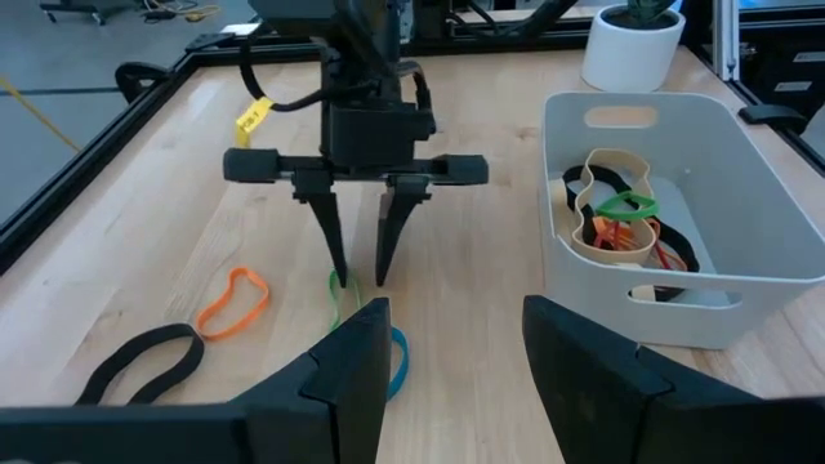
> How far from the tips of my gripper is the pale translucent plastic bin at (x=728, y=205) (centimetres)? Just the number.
29.0
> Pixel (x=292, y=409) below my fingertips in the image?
yes
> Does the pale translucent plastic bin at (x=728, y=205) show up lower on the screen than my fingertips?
no
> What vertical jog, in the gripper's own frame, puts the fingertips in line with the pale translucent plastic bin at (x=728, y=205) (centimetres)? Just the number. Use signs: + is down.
2.5
